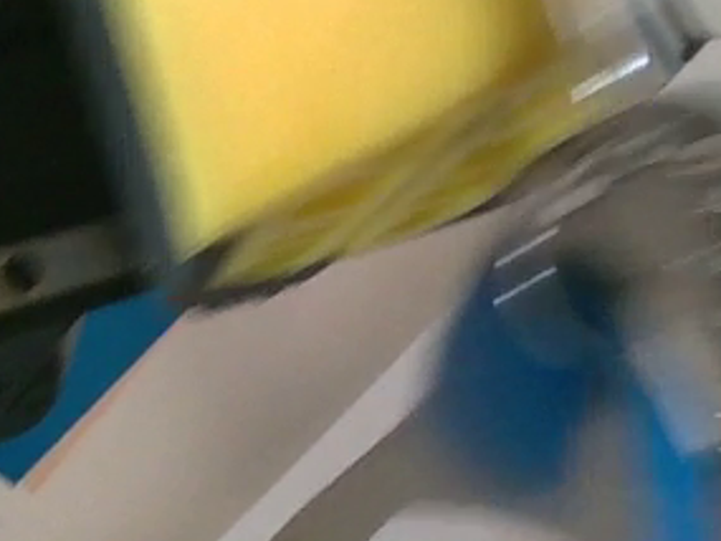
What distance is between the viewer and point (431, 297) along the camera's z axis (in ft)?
2.802

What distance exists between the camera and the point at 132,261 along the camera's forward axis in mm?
156

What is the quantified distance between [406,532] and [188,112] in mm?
575

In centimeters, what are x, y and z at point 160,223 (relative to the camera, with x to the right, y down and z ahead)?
(-2.2, -0.5, 10.7)

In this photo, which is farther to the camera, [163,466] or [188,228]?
[163,466]

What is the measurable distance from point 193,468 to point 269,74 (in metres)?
0.753

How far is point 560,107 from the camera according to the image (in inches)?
3.45

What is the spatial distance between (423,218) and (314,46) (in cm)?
3.1

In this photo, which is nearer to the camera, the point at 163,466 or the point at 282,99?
the point at 282,99

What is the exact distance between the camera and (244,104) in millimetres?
91

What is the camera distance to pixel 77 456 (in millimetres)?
767

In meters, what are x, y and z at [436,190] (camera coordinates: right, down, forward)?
(0.008, -0.008, 0.103)

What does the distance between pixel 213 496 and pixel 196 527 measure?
31mm

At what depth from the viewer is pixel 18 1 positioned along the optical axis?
137 mm

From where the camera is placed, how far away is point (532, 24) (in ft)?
0.263

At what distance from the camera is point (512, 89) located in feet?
0.273

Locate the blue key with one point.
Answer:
(570, 438)

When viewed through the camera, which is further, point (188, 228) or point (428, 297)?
point (428, 297)
